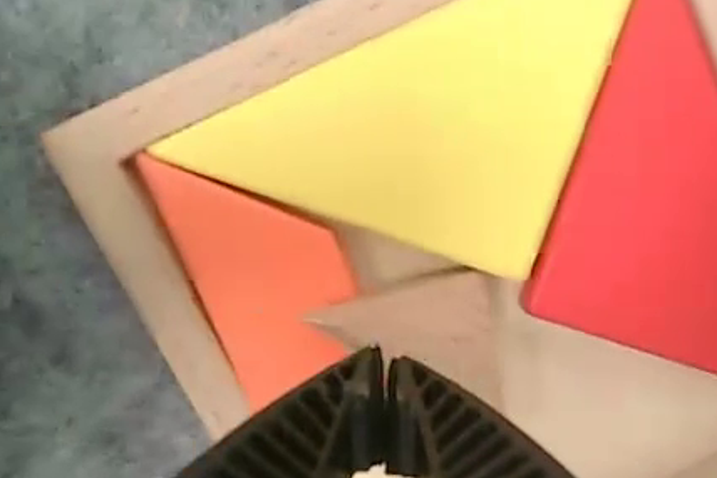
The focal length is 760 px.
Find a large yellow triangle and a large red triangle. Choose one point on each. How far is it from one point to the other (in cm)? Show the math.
Large yellow triangle: pixel (433, 136), depth ~ 13.3 cm
Large red triangle: pixel (664, 260), depth ~ 14.0 cm
Offset in the image plane ~ 4.8 cm
Depth offset = 14.0 - 13.3 = 0.7 cm
Straight-line distance = sqrt(offset in the image plane**2 + depth offset**2) = sqrt(4.8**2 + 0.7**2) = 4.9 cm
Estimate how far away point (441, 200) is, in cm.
13.5
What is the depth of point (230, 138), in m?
0.130
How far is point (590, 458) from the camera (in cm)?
15.2
